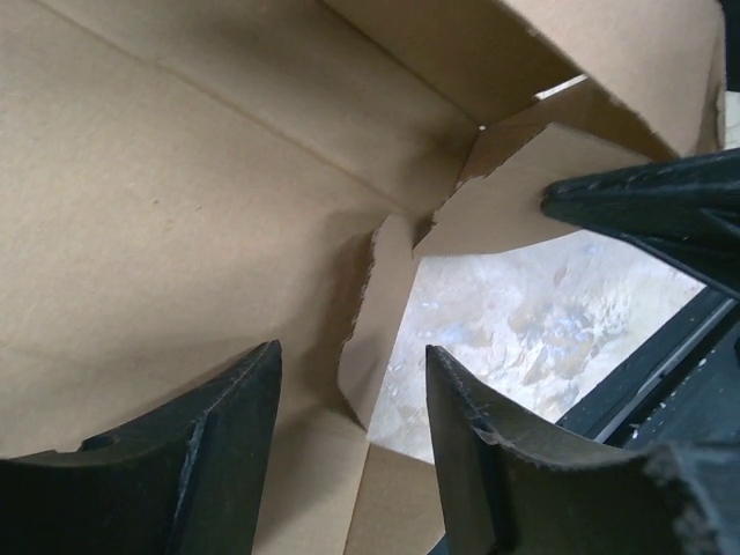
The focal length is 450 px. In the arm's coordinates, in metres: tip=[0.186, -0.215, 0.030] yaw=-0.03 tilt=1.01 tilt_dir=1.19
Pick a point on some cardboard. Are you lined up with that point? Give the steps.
Cardboard: at (209, 156)
Going straight down, the gripper lands at: (326, 351)
Gap right in the picture ≈ -0.044 m
Gap up in the picture ≈ 0.065 m
Picture right, in the arm's axes = (cos(yaw), sin(yaw)) = (cos(-0.03), sin(-0.03)) = (1.000, -0.030)
Picture up, in the arm's axes = (-sin(yaw), cos(yaw)) = (0.030, 1.000)
Move = gap right * picture right + gap up * picture up = -0.044 * (1.000, -0.030) + 0.065 * (0.030, 1.000) = (-0.042, 0.066) m
New position = tip + move = (0.186, -0.215) + (-0.042, 0.066) = (0.144, -0.149) m
Distance to move = sqrt((-0.042)^2 + 0.066^2) = 0.078 m
Lined up (within 0.02 m)? 0.078 >= 0.02, so no
